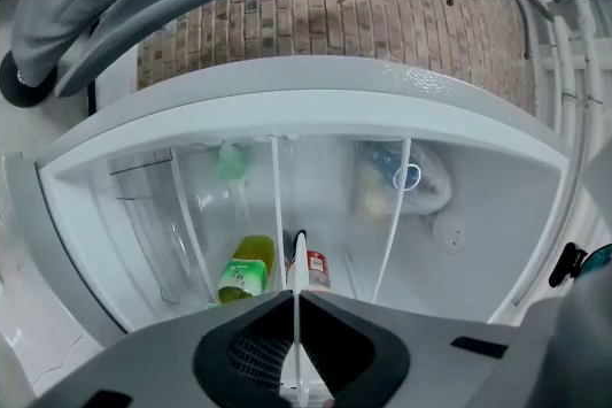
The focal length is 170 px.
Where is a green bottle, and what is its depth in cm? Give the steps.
Position in the image: (247, 272)
Opposite edges: (227, 264), (268, 277)
Size in the image = √((268 − 227)² + (277 − 264)²) = 43 px
Physical size ≈ 11.1 cm
Distance = focal length × physical size ÷ size in the image = 170 × 11.1 ÷ 43 = 43.9 cm
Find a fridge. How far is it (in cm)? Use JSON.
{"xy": [142, 232], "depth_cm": 29.5}
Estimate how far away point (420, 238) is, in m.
0.452
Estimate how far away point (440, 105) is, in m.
0.083
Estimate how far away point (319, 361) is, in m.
0.085
